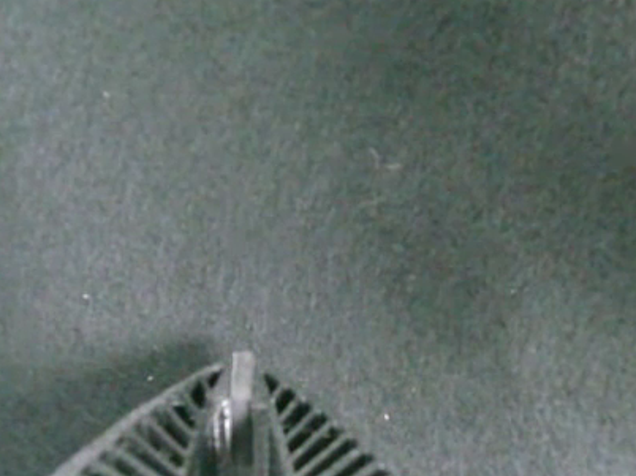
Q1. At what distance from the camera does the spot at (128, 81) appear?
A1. It's roughly 14.1 centimetres from the lens.

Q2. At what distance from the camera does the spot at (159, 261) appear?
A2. It's roughly 13.7 centimetres from the lens.

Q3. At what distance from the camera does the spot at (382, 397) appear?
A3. It's roughly 12.9 centimetres from the lens.

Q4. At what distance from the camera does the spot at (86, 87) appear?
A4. It's roughly 14.2 centimetres from the lens.

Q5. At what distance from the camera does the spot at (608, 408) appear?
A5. It's roughly 12.4 centimetres from the lens.

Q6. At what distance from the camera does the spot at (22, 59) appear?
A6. It's roughly 14.5 centimetres from the lens.

